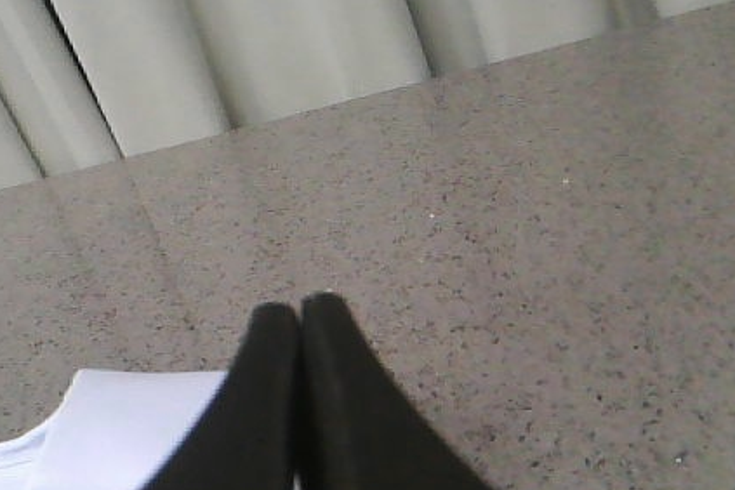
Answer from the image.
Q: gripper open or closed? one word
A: closed
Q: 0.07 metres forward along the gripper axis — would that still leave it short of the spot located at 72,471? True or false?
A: true
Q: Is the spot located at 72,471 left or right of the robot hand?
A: left
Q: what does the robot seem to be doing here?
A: reaching toward a white item
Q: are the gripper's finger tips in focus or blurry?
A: blurry
